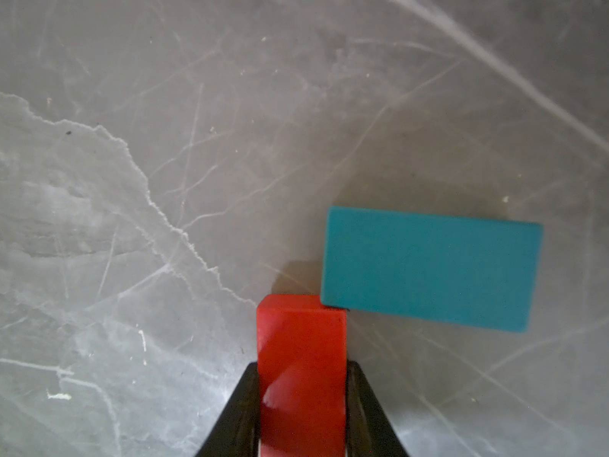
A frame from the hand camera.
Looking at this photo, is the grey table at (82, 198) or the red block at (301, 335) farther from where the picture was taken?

the grey table

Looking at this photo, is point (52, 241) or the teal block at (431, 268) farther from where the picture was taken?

point (52, 241)

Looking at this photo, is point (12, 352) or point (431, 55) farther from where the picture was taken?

point (12, 352)

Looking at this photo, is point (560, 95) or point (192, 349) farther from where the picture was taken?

point (192, 349)

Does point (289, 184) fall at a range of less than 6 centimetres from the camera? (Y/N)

N

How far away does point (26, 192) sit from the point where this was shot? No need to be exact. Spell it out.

eleven centimetres

